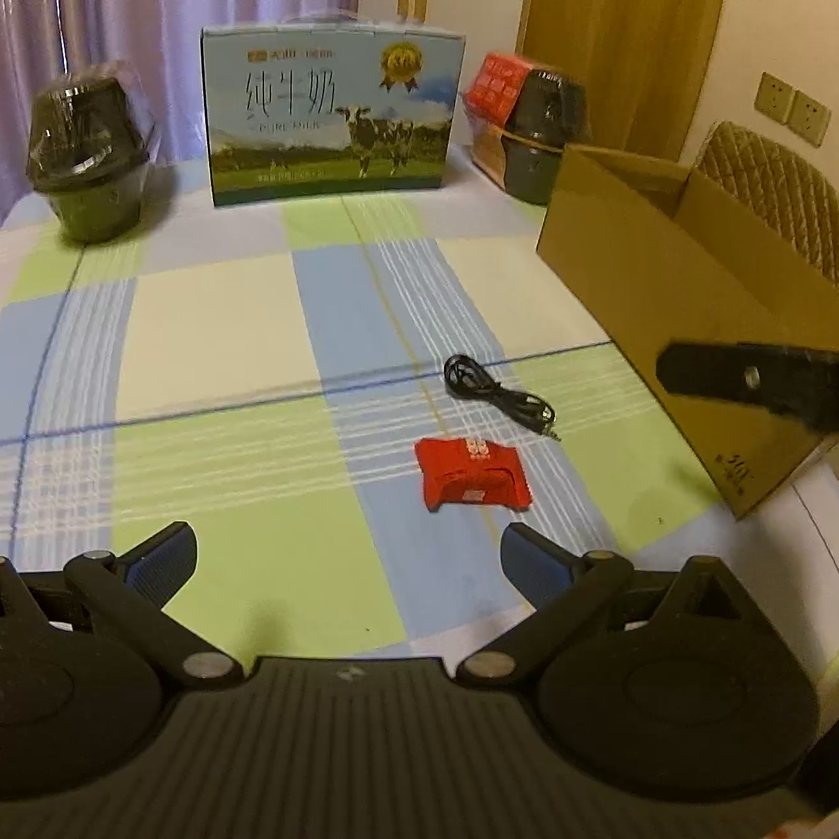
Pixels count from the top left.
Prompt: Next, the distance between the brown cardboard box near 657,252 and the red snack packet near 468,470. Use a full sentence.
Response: The distance from the brown cardboard box near 657,252 to the red snack packet near 468,470 is 235 mm.

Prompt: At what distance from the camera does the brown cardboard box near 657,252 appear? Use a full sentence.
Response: The camera's distance to the brown cardboard box near 657,252 comes out to 305 mm.

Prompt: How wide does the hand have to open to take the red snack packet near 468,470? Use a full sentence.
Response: To fit around the red snack packet near 468,470, the fingers should spread 39 mm.

